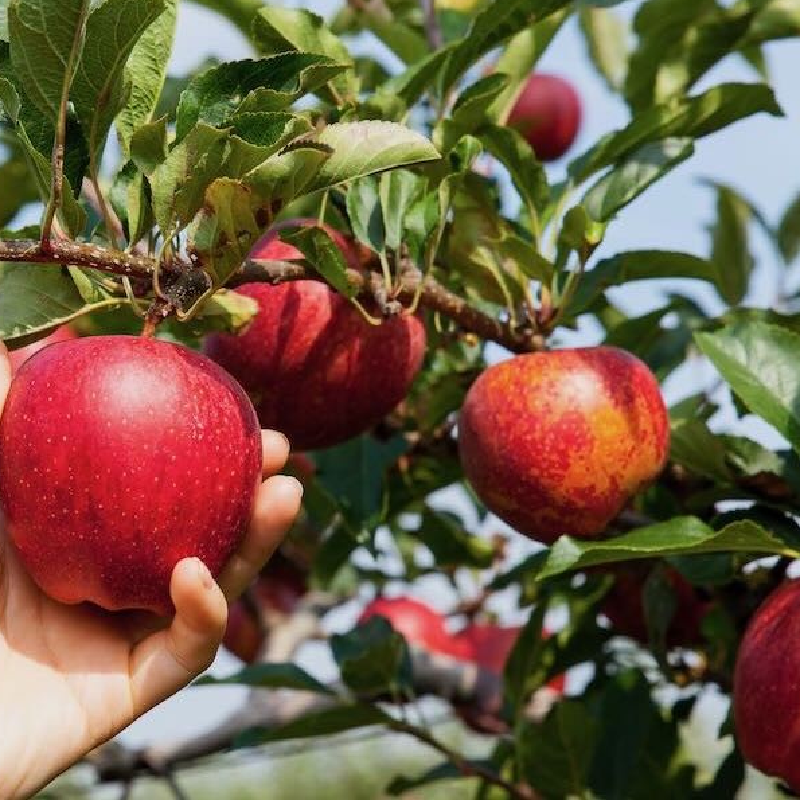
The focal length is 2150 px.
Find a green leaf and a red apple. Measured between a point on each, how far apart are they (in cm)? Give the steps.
Green leaf: pixel (663, 543), depth ≈ 63.2 cm
Red apple: pixel (123, 468), depth ≈ 59.1 cm
Gap across the image ≈ 16.0 cm
Depth gap = 63.2 - 59.1 = 4.1 cm
Straight-line distance = √(gap across the image² + depth gap²) = √(16.0² + 4.1²) = 16.5 cm
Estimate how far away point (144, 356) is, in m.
0.602
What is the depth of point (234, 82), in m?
0.623
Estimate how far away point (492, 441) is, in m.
0.704
